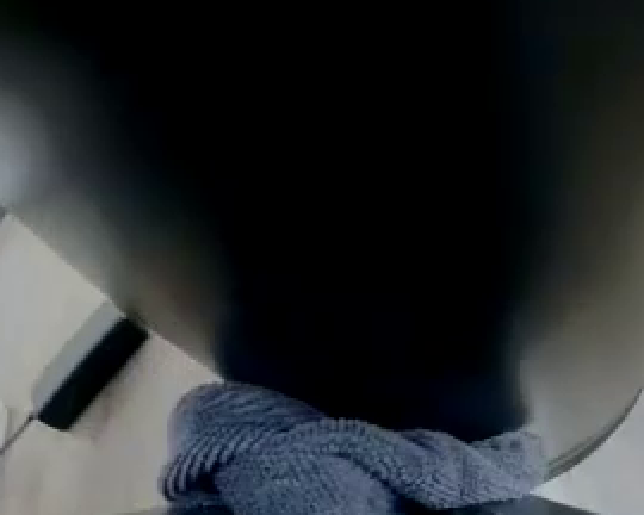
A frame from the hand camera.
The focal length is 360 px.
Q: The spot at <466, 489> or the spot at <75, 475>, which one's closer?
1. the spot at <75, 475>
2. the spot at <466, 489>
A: 2.
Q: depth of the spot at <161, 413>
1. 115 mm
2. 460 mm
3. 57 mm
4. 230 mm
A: 4.
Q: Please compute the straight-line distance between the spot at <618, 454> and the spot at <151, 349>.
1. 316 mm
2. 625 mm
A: 1.
